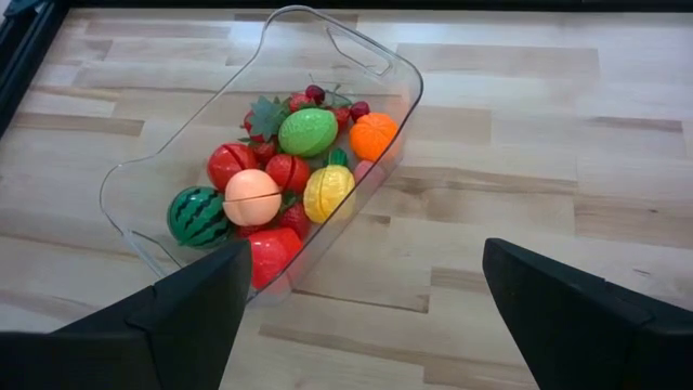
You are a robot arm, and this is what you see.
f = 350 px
the peach-coloured fruit offset left or right: 9 centimeters left
lateral correction for the produce: Left
tool tip to the striped dark green watermelon along axis: 20 centimeters
left/right shift for the striped dark green watermelon: 15 centimeters left
